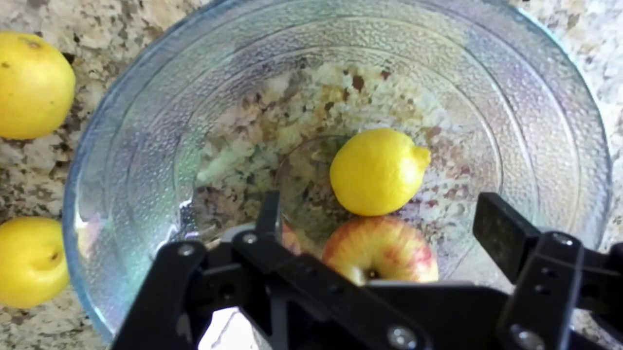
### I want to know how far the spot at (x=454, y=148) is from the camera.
Approx. 11.2 inches.

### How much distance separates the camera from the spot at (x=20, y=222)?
Approx. 10.0 inches.

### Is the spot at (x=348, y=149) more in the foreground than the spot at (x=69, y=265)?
No.

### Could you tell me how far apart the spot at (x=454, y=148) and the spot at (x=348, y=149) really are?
Approx. 3.9 inches.

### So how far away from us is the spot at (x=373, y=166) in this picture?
Approx. 8.9 inches.

